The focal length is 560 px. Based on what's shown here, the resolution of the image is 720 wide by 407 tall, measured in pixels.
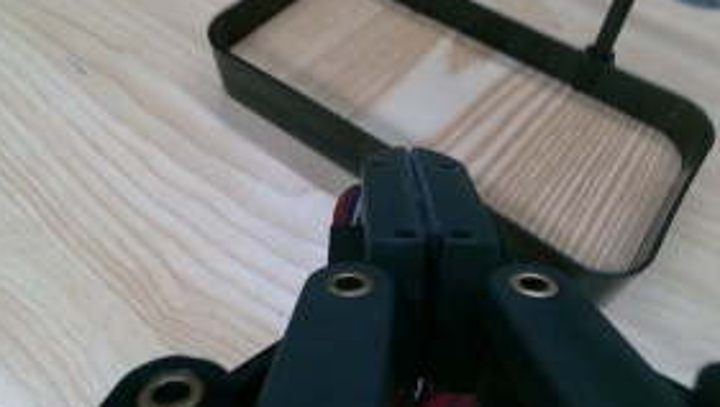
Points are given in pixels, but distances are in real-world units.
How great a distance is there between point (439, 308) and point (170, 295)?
145 millimetres

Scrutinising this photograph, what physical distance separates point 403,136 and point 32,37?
20.0 centimetres

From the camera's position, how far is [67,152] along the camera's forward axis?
23.8cm

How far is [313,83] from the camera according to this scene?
250 mm

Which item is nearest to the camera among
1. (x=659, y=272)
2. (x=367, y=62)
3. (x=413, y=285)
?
(x=413, y=285)

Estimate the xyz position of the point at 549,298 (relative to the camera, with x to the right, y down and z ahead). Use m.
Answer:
(0.024, 0.012, 0.071)

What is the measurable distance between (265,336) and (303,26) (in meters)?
0.153

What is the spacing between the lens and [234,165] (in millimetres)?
235

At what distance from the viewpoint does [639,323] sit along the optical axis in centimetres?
19.8

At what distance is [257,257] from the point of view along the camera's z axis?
211 millimetres

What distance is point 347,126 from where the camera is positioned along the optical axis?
0.690ft

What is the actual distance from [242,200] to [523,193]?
0.112 metres

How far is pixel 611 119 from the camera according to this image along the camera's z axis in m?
0.239

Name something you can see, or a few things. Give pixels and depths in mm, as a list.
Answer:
- shallow black tray (293, 106): 225 mm

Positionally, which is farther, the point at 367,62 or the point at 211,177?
the point at 367,62

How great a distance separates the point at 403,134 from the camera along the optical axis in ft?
0.768

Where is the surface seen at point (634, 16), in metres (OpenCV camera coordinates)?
(0.149, -0.101, 0.295)

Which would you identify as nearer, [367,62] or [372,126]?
[372,126]
